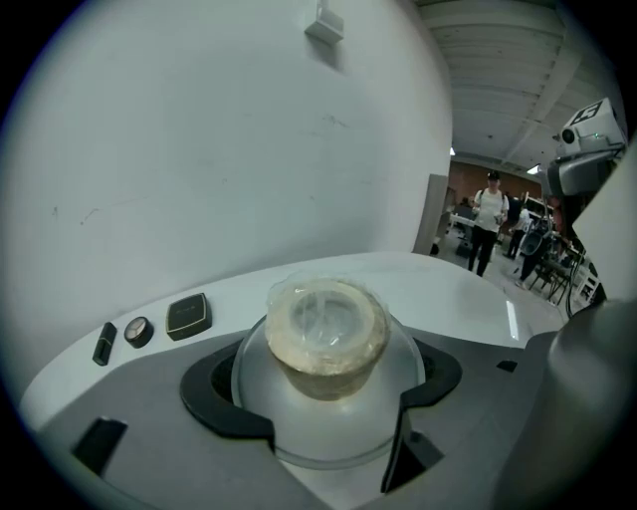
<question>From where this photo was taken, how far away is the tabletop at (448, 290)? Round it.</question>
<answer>About 25 centimeters.</answer>
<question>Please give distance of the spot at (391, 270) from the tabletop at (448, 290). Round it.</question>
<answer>I'd say 13 centimeters.</answer>
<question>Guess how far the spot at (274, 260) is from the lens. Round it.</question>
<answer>Close to 34 centimeters.</answer>
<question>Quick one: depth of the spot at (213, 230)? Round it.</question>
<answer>It's about 23 centimeters away.</answer>
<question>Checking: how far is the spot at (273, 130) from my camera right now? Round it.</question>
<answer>I'd estimate 23 centimeters.</answer>
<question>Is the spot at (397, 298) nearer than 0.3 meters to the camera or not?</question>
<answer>Yes.</answer>
